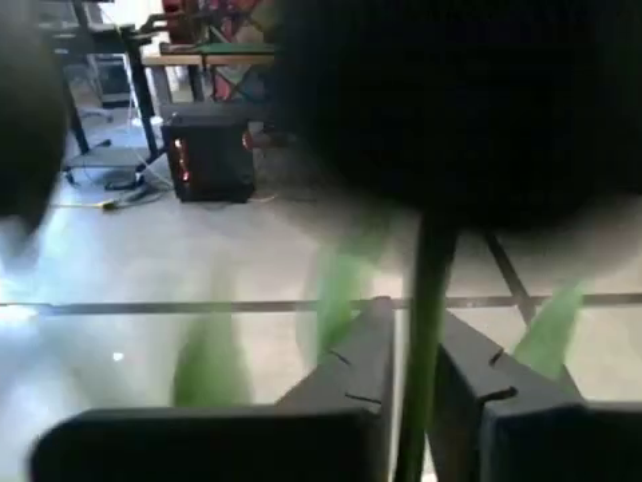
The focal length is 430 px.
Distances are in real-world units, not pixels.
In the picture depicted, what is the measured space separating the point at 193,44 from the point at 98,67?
6.868 feet

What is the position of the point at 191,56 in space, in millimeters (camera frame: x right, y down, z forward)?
(-757, -1093, 2660)

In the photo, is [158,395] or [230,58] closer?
[158,395]

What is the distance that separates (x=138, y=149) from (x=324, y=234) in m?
1.885

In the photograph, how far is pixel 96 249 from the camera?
243.9cm

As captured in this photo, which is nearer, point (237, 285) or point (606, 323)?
point (606, 323)

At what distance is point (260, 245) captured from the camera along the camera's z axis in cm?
235.1

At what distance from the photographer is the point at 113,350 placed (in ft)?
5.706

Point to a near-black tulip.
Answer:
(420, 334)

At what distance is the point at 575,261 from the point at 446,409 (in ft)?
7.650

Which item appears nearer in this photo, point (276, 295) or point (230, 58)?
point (276, 295)

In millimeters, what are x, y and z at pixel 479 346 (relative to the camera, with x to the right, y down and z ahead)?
(28, 18, 74)

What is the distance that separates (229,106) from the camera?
2876mm

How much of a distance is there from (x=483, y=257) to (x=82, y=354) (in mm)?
1797

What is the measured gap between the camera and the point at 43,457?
3.8cm

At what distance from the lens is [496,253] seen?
7.019ft

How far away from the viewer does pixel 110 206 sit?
2.919m

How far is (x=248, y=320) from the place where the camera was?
5.822 feet
